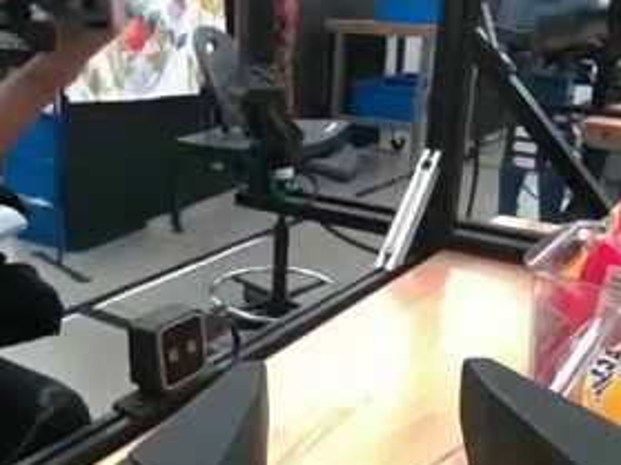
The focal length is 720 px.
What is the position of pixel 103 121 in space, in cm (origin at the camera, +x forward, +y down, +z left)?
(323.2, -49.3, 92.3)

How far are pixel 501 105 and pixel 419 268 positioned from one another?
210 mm

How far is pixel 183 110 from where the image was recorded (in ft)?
11.764

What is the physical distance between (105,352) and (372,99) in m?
2.553

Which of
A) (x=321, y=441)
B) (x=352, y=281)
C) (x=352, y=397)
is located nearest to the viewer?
(x=321, y=441)

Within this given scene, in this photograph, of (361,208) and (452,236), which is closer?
(452,236)

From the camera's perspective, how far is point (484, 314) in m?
0.626

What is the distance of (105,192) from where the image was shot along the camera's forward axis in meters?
3.328

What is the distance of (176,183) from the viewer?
144.61 inches

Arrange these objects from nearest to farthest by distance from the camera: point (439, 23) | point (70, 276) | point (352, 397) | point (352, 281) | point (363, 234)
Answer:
point (352, 397) < point (352, 281) < point (439, 23) < point (363, 234) < point (70, 276)

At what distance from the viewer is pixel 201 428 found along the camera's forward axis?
0.254 feet

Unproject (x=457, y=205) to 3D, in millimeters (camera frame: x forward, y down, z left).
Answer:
(822, -29, -166)

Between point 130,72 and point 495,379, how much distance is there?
3.357m

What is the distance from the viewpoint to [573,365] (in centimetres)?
33.8

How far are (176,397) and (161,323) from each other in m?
0.052

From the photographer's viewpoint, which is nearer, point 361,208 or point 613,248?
point 613,248

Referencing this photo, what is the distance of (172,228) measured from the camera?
367.3 cm

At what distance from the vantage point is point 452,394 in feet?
1.612

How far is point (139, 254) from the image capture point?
3.295m

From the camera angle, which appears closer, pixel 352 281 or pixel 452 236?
pixel 352 281

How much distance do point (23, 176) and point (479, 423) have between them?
3.443m

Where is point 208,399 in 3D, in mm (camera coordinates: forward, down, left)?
(86, 20, 12)

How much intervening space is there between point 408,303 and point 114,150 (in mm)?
2882
